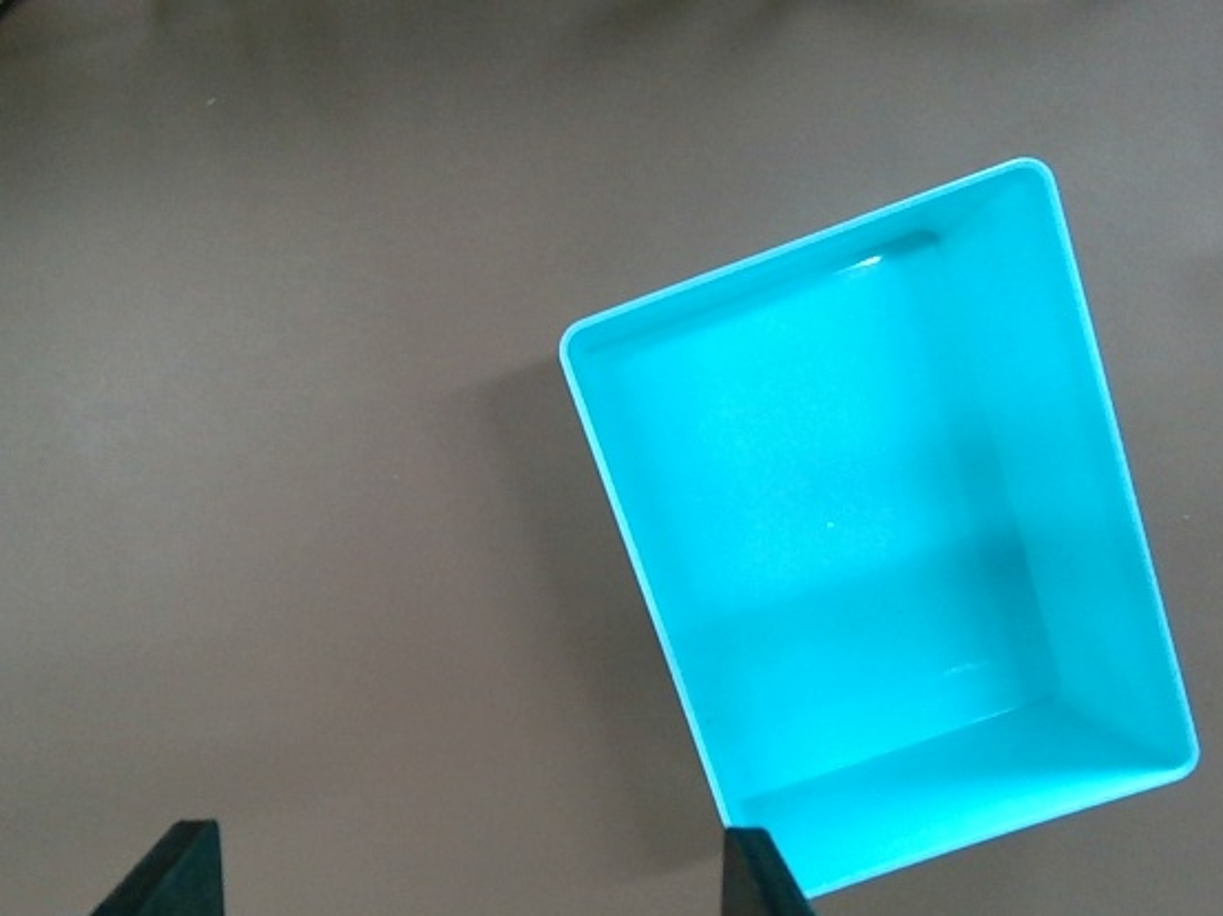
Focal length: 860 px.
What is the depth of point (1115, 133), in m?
0.48
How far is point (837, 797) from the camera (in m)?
0.51
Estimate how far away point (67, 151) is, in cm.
49.4
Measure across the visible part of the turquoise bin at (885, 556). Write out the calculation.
True size ≈ 25.8 cm
Opposite edges: (653, 618), (1127, 460)
Size in the image = √((1127 − 653)² + (618 − 460)²) = 500 px
